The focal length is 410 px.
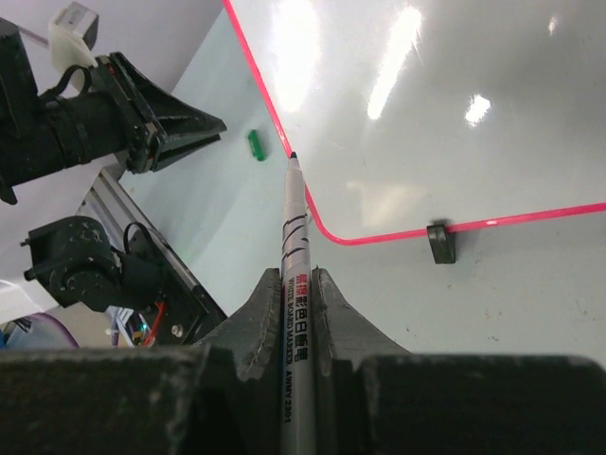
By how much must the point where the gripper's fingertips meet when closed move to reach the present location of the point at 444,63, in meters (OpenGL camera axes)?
(0.088, 0.118, -0.100)

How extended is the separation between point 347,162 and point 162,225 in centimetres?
34.1

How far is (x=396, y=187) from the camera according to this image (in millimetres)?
304

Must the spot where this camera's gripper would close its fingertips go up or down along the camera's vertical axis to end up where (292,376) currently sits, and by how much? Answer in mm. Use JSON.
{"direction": "down", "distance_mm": 18}

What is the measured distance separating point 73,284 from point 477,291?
0.37m

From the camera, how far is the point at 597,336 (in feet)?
0.82

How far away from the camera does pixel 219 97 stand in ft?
1.87

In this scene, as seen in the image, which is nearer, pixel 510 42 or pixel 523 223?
pixel 510 42

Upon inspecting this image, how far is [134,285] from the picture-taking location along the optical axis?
1.515ft

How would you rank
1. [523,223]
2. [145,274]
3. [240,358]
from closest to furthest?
[240,358] < [523,223] < [145,274]

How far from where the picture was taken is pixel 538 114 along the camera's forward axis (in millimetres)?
241

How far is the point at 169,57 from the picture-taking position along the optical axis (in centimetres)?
68.4

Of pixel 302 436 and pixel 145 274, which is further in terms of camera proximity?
pixel 145 274

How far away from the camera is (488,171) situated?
27.0 cm

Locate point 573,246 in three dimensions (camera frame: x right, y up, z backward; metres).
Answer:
(0.181, -0.013, -0.271)

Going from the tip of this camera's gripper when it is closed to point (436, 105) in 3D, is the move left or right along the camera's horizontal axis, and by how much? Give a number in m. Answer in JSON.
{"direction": "right", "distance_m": 0.087}

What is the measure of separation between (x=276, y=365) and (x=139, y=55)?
2.269 feet

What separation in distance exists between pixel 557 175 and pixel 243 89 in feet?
1.32

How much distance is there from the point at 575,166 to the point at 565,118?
0.03m

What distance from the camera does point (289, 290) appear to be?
123 mm

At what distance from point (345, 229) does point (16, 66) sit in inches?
10.65

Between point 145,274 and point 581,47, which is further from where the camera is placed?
point 145,274

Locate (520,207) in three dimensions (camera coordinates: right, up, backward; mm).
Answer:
(145, 14, -272)

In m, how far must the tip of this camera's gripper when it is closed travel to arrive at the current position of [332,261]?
0.23

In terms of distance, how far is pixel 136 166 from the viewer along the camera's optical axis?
1.281 ft

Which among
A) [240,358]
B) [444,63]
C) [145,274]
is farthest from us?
[145,274]

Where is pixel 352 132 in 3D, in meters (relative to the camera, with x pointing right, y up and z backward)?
(0.036, 0.070, -0.298)
